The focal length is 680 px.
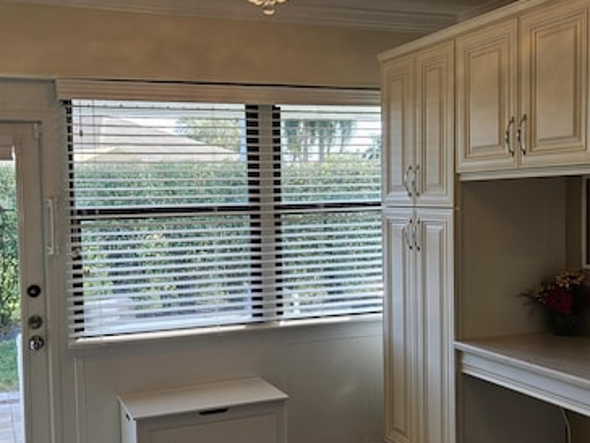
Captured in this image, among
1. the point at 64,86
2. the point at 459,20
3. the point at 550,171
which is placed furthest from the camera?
the point at 459,20

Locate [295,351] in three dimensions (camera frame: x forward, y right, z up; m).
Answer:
(3.94, 0.00, -0.75)

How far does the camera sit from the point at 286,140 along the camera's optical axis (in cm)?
389

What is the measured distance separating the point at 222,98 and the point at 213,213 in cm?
62

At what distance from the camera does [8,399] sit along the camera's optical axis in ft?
11.4

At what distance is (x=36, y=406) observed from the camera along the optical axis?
3407mm

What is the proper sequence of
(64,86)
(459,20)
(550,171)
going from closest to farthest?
(550,171)
(64,86)
(459,20)

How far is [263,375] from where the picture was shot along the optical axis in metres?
3.86

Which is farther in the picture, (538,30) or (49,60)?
(49,60)

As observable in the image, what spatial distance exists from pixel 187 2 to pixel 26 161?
116 cm

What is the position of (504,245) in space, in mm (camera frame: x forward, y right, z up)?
(3362, 1012, -118)

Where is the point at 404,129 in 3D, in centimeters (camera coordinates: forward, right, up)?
(355, 56, 48)

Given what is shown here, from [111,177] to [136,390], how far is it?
1133 mm

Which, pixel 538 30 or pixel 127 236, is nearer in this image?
pixel 538 30

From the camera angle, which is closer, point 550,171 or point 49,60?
point 550,171

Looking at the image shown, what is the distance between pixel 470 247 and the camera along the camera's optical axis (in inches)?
129

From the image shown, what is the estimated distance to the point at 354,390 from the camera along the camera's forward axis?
409 centimetres

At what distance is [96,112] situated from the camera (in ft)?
11.3

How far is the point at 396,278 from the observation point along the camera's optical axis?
12.1ft

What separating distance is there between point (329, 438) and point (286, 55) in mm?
2240

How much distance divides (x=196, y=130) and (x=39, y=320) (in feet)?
4.22

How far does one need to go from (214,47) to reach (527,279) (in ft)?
6.58

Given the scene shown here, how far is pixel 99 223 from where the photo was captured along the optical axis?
348 centimetres
